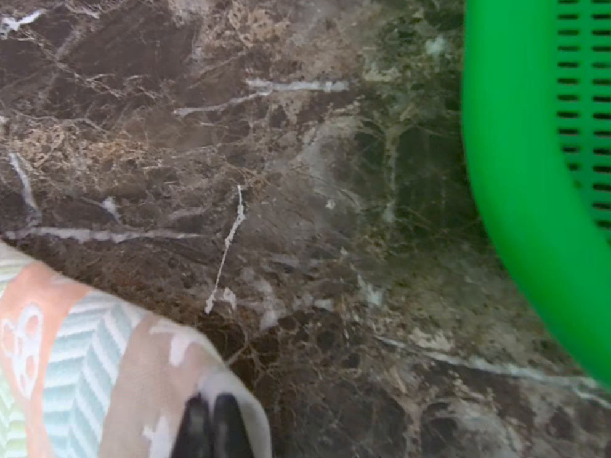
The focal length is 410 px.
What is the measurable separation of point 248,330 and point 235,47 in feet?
0.408

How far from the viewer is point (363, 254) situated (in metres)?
0.187

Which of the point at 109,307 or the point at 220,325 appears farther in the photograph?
the point at 220,325

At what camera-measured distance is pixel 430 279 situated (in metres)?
0.187

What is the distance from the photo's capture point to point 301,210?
0.616 ft

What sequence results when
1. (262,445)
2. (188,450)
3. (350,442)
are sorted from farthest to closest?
1. (350,442)
2. (262,445)
3. (188,450)

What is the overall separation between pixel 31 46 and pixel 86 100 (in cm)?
4.8

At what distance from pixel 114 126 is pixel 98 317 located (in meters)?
0.105

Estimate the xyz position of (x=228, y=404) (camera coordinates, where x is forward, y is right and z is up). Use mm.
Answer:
(91, -17, -35)

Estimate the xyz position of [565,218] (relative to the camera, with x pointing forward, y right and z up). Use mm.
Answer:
(91, 47, 3)

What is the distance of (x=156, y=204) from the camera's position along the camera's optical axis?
0.187m

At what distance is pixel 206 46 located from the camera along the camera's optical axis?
194mm

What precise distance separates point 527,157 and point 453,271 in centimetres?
10.0

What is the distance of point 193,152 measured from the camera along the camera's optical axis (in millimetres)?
189

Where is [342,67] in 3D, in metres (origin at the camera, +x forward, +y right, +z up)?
(0.194, 0.016, 0.070)

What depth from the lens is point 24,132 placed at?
18.9 centimetres

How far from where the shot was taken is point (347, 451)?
0.591 ft

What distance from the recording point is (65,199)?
186 millimetres

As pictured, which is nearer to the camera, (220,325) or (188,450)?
(188,450)

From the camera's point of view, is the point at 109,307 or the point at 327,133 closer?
the point at 109,307

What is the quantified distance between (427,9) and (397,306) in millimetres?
124

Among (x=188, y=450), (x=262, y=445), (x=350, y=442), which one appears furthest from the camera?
(x=350, y=442)

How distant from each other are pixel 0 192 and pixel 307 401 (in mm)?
175
